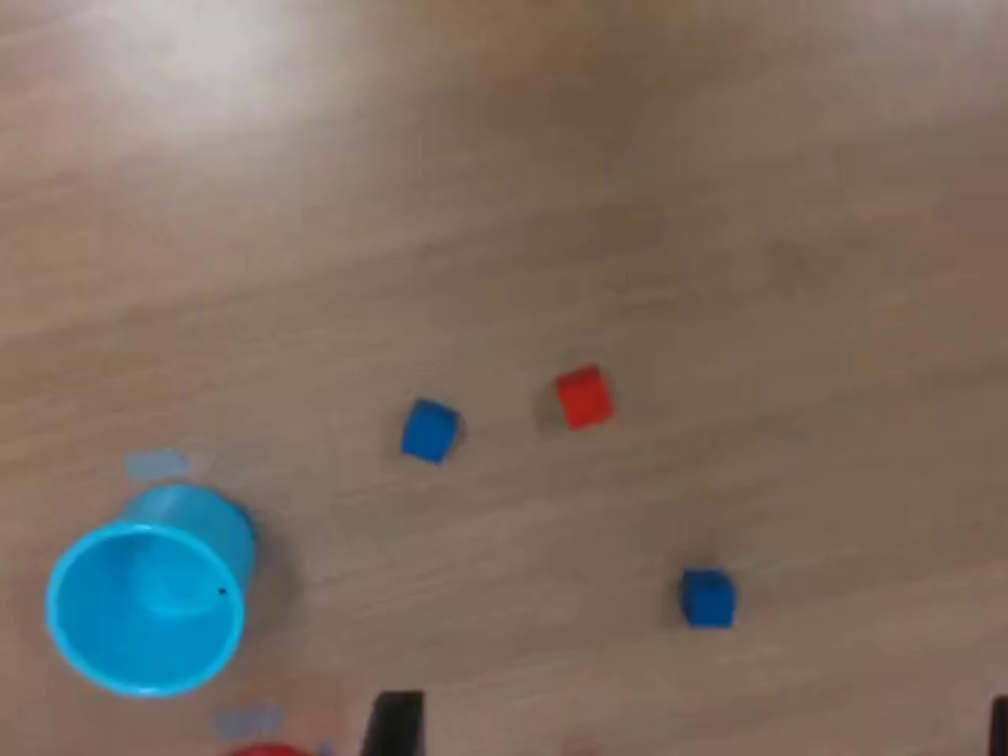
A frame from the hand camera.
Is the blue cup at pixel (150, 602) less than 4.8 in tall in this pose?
Yes.
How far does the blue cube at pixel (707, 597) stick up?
About 1.1 in.
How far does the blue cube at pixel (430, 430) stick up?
About 1.2 in.
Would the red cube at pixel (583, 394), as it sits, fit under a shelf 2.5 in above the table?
Yes.
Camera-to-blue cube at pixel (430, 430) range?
About 20.7 in.
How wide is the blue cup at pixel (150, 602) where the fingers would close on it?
About 3.7 in.
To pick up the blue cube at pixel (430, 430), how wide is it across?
About 1.1 in.
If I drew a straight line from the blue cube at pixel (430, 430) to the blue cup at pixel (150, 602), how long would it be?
About 7.8 in.
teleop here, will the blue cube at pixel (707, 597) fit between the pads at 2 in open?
Yes.
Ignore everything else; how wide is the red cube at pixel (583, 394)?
About 1.0 in.
